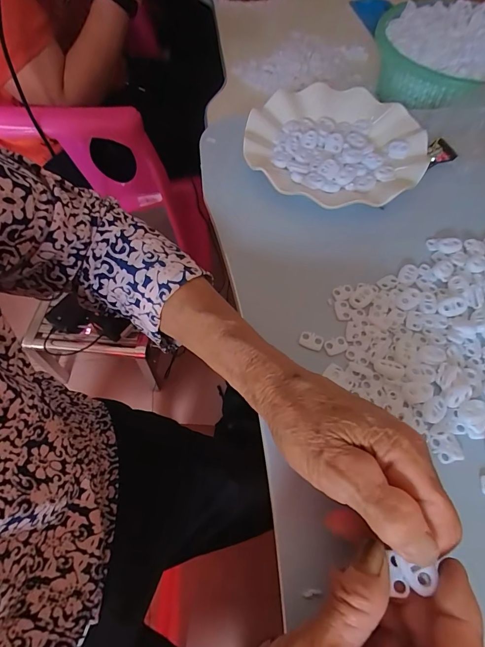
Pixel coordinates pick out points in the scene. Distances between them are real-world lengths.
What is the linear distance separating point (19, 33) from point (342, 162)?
55.2 centimetres

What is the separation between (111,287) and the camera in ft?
0.93

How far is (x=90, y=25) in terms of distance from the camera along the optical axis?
0.66 metres

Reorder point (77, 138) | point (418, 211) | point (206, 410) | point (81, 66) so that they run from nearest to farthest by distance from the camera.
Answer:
point (418, 211) < point (77, 138) < point (81, 66) < point (206, 410)

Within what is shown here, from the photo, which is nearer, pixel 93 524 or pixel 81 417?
pixel 93 524

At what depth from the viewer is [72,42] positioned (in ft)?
2.31

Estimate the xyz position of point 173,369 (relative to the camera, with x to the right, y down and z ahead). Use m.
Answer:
(-0.200, 0.132, 1.072)

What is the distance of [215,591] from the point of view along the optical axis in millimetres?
827

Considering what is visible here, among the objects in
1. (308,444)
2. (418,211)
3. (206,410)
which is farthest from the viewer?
(206,410)

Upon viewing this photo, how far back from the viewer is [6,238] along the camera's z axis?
0.23 m

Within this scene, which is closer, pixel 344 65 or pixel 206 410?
pixel 344 65

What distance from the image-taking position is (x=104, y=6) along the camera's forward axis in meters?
0.62

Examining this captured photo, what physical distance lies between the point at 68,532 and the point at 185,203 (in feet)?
2.20

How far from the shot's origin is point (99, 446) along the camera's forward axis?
363mm

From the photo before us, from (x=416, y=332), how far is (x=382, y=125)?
253mm

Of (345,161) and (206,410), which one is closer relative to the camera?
(345,161)

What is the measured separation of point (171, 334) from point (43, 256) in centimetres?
10.3

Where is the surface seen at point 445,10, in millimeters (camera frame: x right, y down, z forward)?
(290, -447, 530)

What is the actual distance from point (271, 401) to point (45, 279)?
20.1cm

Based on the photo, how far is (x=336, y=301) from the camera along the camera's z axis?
30.9cm

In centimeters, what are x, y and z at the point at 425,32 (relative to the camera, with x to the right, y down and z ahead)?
(24.8, -39.4, 50.3)

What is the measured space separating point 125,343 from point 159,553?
20.10 inches

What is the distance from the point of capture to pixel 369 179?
0.36 metres
